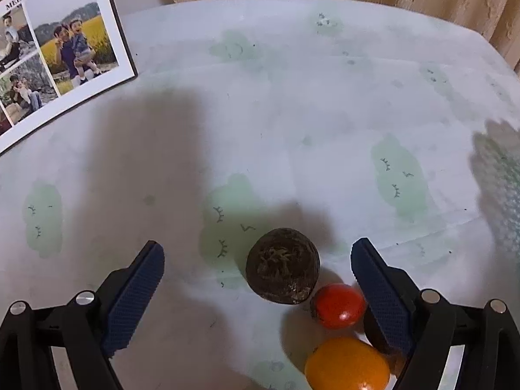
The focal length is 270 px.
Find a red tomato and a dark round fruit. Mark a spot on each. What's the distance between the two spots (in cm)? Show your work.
Red tomato: pixel (338, 305), depth ~ 11.4 cm
Dark round fruit: pixel (283, 265), depth ~ 12.7 cm
Difference across the image ~ 3.3 cm
Depth difference = 12.7 - 11.4 = 1.3 cm
Distance = sqrt(difference across the image**2 + depth difference**2) = sqrt(3.3**2 + 1.3**2) = 3.5 cm
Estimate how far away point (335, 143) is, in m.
0.191
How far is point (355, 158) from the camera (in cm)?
18.4
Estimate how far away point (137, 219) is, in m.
0.160
